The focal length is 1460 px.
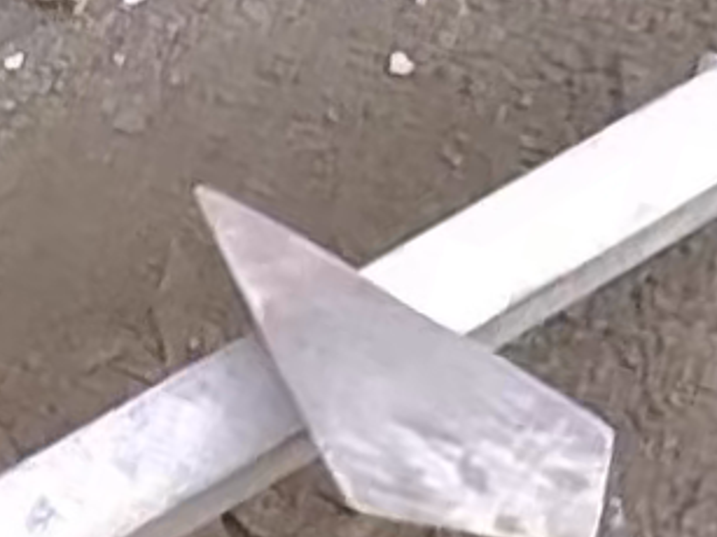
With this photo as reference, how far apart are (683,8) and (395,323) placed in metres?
0.46

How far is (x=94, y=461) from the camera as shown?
0.51 metres

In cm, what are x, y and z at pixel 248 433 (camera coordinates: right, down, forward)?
(-3.9, 5.9, 52.5)

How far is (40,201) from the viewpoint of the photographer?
2.578 feet

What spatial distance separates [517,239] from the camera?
0.59m

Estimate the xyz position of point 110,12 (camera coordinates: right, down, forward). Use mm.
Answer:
(-142, -148, 832)

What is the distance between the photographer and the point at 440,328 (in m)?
0.56

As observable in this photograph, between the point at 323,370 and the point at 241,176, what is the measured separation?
33.7 cm

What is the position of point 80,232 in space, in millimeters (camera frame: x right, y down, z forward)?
(-150, -20, 786)

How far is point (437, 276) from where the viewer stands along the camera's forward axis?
570 millimetres

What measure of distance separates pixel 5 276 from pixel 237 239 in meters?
0.28

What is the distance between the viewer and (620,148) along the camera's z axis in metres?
0.62

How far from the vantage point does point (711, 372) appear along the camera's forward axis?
837mm

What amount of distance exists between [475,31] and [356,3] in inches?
2.83

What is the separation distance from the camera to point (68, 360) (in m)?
0.76

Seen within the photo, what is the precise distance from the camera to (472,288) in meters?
0.57
